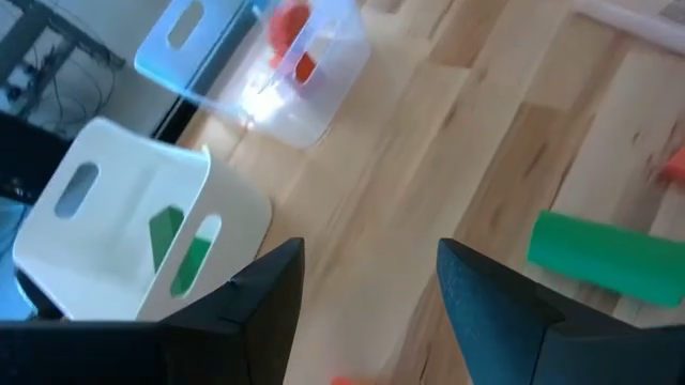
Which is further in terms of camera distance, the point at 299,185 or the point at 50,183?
the point at 50,183

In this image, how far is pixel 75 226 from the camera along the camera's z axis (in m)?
0.330

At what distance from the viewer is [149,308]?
0.676 ft

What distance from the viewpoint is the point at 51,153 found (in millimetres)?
2364

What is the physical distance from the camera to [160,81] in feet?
1.144

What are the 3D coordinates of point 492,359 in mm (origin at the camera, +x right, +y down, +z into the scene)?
(33, 37, 77)

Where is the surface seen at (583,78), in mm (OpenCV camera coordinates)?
(153, -75, 220)

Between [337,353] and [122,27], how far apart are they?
11.324ft

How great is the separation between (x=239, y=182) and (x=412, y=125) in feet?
0.441

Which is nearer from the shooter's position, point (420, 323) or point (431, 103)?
point (420, 323)

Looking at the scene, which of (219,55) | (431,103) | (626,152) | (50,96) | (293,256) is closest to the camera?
(293,256)

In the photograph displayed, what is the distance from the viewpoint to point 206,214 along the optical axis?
0.222 metres

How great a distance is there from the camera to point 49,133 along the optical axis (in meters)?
2.429

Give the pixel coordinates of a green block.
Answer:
(606, 251)

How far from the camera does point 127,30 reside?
9.158 feet

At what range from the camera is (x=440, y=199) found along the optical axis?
23.1 centimetres

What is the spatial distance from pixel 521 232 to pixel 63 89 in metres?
3.332
